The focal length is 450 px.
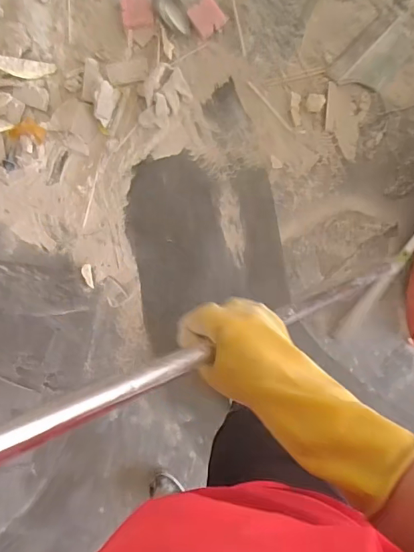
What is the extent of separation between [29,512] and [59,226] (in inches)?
30.53

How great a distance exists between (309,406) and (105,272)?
0.870 m

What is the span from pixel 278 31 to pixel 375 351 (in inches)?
31.22

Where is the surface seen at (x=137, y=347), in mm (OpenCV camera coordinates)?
(-179, 185, 1153)

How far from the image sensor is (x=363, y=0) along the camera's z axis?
3.484 ft

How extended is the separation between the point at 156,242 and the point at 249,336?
30.13 inches

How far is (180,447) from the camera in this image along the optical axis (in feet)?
3.876

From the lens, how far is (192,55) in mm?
1092

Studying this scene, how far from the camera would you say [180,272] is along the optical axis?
1.146m

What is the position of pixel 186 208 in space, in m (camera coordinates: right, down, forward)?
(-0.052, -0.167, 1.125)

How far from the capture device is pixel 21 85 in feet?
3.601

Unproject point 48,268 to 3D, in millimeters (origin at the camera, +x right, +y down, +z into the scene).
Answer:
(-413, -18, 1169)

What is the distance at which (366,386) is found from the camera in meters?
1.113

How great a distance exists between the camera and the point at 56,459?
1.168m

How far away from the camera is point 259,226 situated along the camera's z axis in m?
1.126

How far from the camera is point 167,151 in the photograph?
1.119 meters

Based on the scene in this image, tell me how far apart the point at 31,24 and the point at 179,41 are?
14.40 inches

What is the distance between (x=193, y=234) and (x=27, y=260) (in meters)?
0.441
